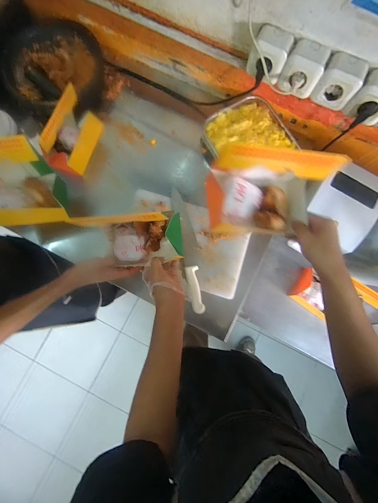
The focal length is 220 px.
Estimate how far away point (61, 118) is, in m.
0.542
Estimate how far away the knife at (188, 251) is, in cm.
60.6
